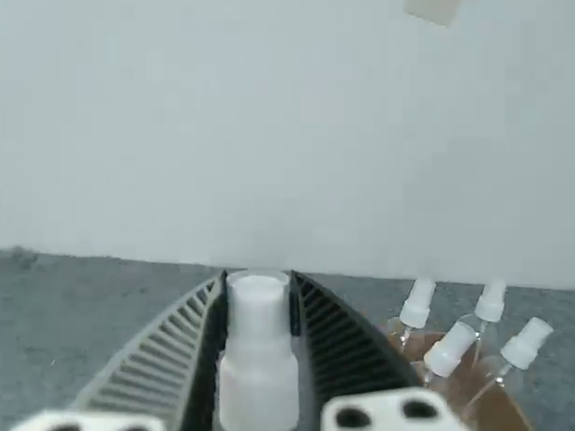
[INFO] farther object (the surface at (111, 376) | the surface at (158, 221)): surface at (158, 221)
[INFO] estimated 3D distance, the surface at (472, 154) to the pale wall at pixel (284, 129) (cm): 24.2
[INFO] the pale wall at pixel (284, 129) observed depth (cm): 48.2
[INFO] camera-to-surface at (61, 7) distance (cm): 39.4
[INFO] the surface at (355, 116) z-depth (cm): 48.5
